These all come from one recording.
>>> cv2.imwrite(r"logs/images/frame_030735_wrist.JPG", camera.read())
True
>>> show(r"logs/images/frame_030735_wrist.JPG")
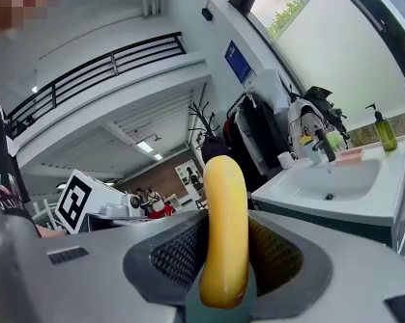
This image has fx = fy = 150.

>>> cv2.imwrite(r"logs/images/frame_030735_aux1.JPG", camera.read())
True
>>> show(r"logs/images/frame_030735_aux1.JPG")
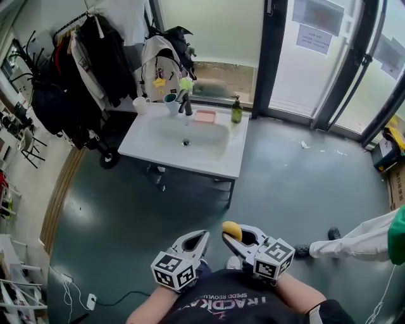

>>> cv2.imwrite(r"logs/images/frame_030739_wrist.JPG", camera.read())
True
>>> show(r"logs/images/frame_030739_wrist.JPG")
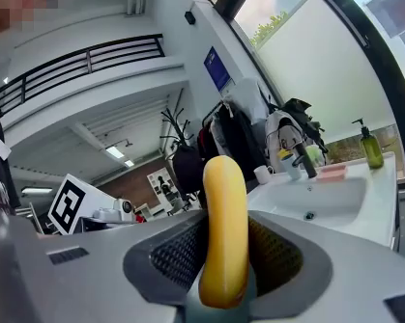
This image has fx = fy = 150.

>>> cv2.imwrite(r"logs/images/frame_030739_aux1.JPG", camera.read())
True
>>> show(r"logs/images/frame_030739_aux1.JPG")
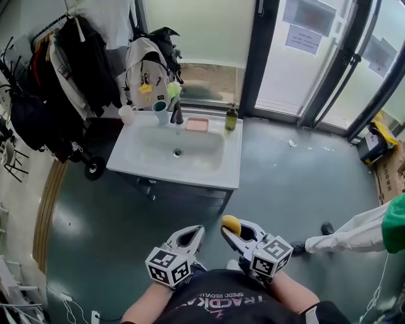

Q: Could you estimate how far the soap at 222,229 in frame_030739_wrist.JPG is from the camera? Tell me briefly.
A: Close to 0.3 ft.
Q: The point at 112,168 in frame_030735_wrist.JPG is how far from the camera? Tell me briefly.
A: Looks like 16.3 ft.
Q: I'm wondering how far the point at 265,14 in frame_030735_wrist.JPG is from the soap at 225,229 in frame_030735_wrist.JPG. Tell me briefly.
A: Roughly 6.7 ft.
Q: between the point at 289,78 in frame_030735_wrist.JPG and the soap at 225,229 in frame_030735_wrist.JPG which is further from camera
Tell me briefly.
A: The point at 289,78 in frame_030735_wrist.JPG is farther.
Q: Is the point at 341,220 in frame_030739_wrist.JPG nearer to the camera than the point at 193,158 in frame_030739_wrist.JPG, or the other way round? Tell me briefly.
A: The point at 341,220 in frame_030739_wrist.JPG sits closer.
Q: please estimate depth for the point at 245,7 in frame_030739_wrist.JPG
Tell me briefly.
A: Roughly 3.5 ft.
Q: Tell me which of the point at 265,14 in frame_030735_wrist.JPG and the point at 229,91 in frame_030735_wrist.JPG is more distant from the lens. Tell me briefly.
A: I'd go with the point at 229,91 in frame_030735_wrist.JPG.
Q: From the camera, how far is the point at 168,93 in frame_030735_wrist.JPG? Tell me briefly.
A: I'd estimate 7.5 ft.
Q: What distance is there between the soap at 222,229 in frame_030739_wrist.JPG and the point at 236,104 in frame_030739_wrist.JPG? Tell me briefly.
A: It comes to 4.3 ft.
